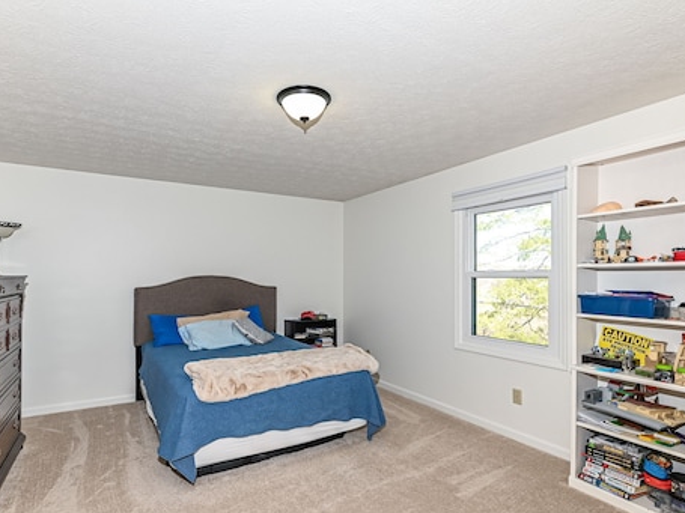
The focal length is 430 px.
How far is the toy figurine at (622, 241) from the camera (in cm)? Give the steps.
Endpoints: (625, 226), (620, 262)
True size ≈ 22.8 cm
Size in the image = √((625 − 620)² + (262 − 226)²) = 36 px
Depth = focal length × true size / size in the image = 430 × 22.8 / 36 = 272.3 cm
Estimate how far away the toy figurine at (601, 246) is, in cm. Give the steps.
Endpoints: (601, 224), (601, 263)
True size ≈ 24.8 cm
Size in the image = 263 − 224 = 39 px
Depth = focal length × true size / size in the image = 430 × 24.8 / 39 = 273.4 cm
